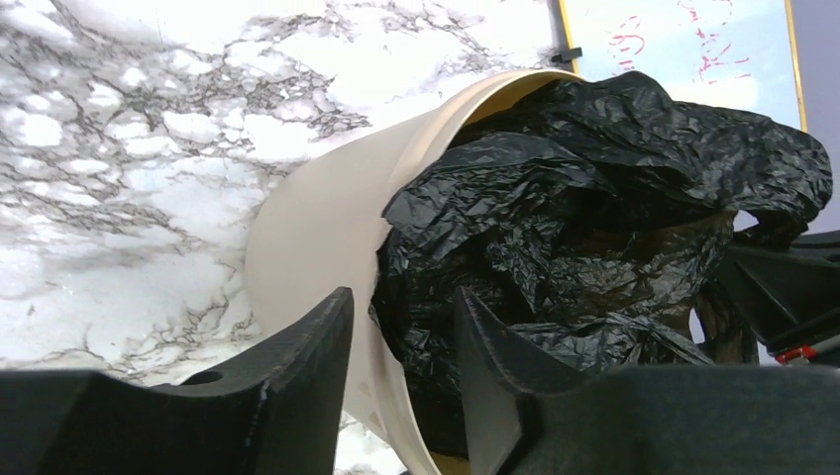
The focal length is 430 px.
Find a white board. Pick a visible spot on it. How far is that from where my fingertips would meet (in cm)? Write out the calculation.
Where the fingertips would meet: at (403, 296), depth ≈ 14.9 cm
White board: at (709, 47), depth ≈ 58.3 cm
Forward = object depth − fingertip depth = 58.3 − 14.9 = 43.4 cm
Right of the fingertips ≈ 40.0 cm
Down from the fingertips ≈ -28.8 cm
Distance = √(forward² + right² + down²) = √(43.4² + 40.0² + (-28.8)²) = 65.7 cm
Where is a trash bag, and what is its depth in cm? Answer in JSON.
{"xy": [587, 281], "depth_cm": 23.8}
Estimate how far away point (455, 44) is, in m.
0.50
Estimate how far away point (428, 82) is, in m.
0.48
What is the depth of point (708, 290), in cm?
28.4
